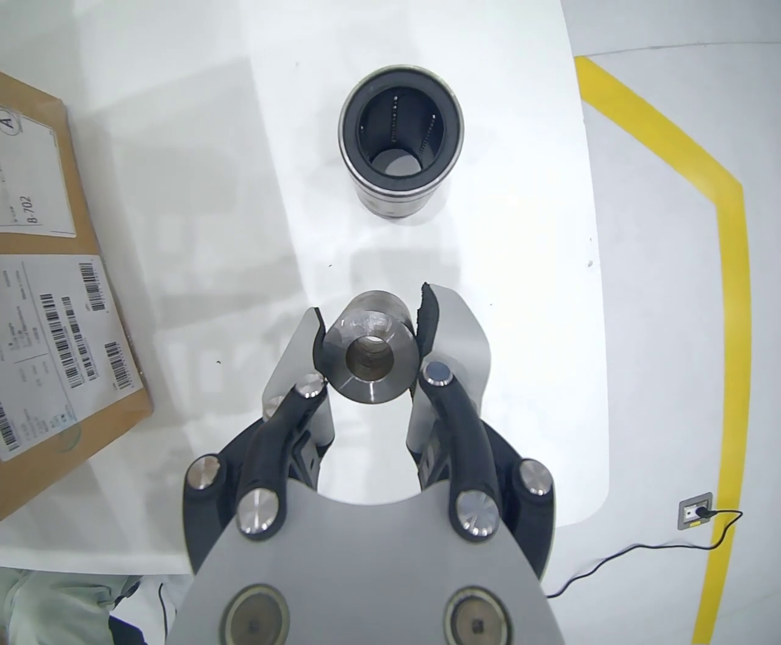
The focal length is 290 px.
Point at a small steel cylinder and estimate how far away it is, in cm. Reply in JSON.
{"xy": [373, 357], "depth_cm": 10.2}
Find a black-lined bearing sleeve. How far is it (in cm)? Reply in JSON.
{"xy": [401, 160], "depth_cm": 18.1}
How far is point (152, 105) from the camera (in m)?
0.180
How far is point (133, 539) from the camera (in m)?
0.242
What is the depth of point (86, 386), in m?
0.166
